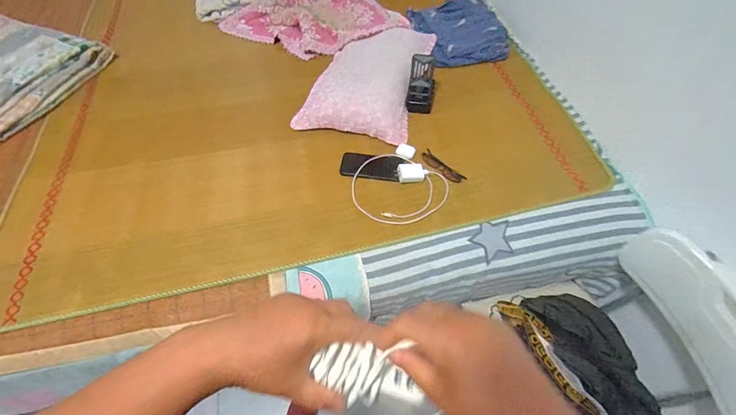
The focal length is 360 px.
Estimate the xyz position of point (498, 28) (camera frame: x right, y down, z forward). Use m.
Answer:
(0.450, -0.620, 1.242)

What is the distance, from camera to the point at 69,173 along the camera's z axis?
0.930 m

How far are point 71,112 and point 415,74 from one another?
0.997 m

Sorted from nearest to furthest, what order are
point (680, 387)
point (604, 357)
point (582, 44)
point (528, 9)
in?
point (604, 357) → point (680, 387) → point (582, 44) → point (528, 9)

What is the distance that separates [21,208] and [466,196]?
1.081m

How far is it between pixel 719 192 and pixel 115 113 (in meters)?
1.579

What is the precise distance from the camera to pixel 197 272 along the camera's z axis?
783mm

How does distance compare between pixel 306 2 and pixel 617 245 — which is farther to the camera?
pixel 306 2

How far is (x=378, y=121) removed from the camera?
39.17 inches

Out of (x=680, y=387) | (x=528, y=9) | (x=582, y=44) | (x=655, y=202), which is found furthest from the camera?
(x=528, y=9)

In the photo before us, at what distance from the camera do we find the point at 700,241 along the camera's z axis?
2.735ft

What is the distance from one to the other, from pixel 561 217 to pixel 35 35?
1.669 metres

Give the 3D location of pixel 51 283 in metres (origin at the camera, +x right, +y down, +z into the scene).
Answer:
(-0.675, 0.162, 0.765)

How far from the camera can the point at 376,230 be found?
0.853 meters

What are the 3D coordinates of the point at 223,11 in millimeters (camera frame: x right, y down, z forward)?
(-539, -728, 1337)

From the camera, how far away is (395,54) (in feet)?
3.756

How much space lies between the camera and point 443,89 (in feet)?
3.750

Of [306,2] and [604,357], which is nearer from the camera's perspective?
[604,357]

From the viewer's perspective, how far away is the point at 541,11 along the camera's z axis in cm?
120.4

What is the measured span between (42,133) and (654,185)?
1.643 metres

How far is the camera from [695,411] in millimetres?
787

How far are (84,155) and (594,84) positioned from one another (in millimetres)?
1431

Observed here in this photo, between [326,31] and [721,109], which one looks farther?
[326,31]
